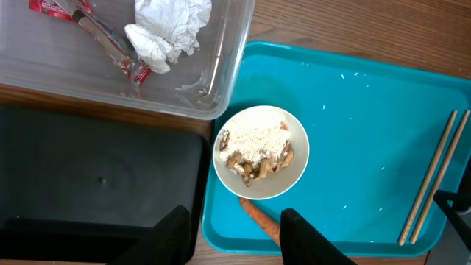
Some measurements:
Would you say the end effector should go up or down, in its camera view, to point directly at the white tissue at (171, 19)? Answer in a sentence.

Head up to aim at the white tissue at (171, 19).

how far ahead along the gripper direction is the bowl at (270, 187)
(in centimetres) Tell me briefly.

Estimated 18 centimeters.

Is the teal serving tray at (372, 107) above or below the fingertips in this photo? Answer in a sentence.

In the photo, the teal serving tray at (372, 107) is above the fingertips.

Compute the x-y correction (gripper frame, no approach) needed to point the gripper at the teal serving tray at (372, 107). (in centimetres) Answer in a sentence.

The alignment correction needed for the teal serving tray at (372, 107) in the end effector's frame is 20 centimeters right and 5 centimeters down.

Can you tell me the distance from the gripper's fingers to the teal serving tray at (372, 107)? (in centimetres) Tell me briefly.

33 centimeters away.

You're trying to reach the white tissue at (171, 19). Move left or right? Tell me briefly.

The white tissue at (171, 19)? left.

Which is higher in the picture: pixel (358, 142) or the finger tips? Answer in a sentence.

In the picture, pixel (358, 142) appears higher than the finger tips.

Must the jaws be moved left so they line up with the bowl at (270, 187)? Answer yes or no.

no

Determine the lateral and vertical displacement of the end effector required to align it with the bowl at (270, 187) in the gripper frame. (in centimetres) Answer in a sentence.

To center the bowl at (270, 187) on the tool axis, the gripper moves 4 centimeters right and 13 centimeters down.

